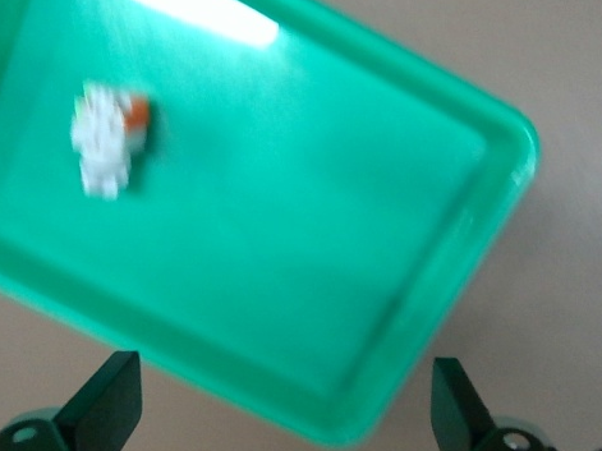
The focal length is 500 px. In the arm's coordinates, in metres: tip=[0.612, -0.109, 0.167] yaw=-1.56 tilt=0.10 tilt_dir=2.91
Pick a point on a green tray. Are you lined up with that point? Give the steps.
Green tray: at (329, 231)
Going straight down, the gripper lands at: (309, 244)
Error right in the image ≈ 0.014 m
Error up in the image ≈ 0.009 m
Image right, in the arm's axes = (cos(yaw), sin(yaw)) = (cos(-1.56), sin(-1.56)) = (0.011, -1.000)
Image up, in the arm's axes = (-sin(yaw), cos(yaw)) = (1.000, 0.011)
Move = error right · image right + error up · image up = 0.014 · (0.011, -1.000) + 0.009 · (1.000, 0.011) = (0.009, -0.014) m
Goal = tip + move = (0.612, -0.109) + (0.009, -0.014) = (0.621, -0.123) m
Length of the move = √(0.009² + (-0.014)²) = 0.017 m
Lined up (within 0.02 m)? 0.017 < 0.02, so yes
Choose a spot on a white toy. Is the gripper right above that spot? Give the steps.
White toy: at (108, 143)
Going straight down, the gripper lands at: (309, 244)
Error right in the image ≈ -0.111 m
Error up in the image ≈ 0.072 m
Image right, in the arm's axes = (cos(yaw), sin(yaw)) = (cos(-1.56), sin(-1.56)) = (0.011, -1.000)
Image up, in the arm's axes = (-sin(yaw), cos(yaw)) = (1.000, 0.011)
Move = error right · image right + error up · image up = -0.111 · (0.011, -1.000) + 0.072 · (1.000, 0.011) = (0.071, 0.112) m
Goal = tip + move = (0.612, -0.109) + (0.071, 0.112) = (0.683, 0.003) m
Length of the move = √(0.071² + 0.112²) = 0.133 m
Lined up (within 0.02 m)? 0.133 ≥ 0.02, so no
